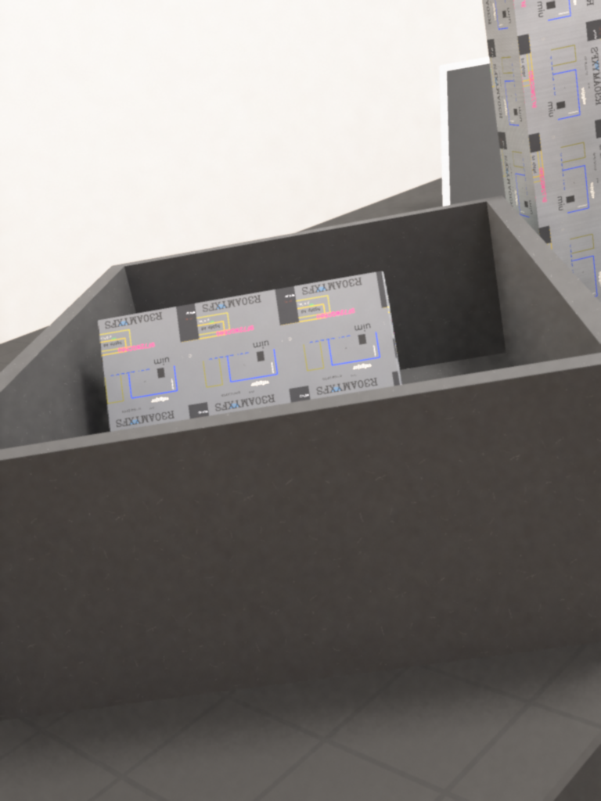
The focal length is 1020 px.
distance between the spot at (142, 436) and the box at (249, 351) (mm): 212
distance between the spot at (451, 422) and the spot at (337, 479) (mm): 50
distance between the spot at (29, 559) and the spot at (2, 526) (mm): 18
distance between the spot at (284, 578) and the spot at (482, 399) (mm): 110
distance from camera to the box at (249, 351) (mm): 605
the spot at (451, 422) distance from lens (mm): 391
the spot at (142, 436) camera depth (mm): 400
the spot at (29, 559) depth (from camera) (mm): 420
